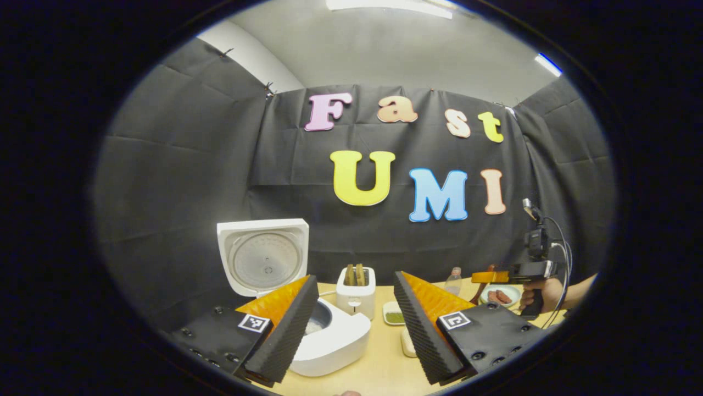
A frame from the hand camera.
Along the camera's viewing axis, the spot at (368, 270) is 686 mm out.
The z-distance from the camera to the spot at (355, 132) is 960 mm.
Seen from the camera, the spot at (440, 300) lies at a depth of 88 mm.
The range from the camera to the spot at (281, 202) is 947 mm.
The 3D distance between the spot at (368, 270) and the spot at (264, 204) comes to 716 mm.
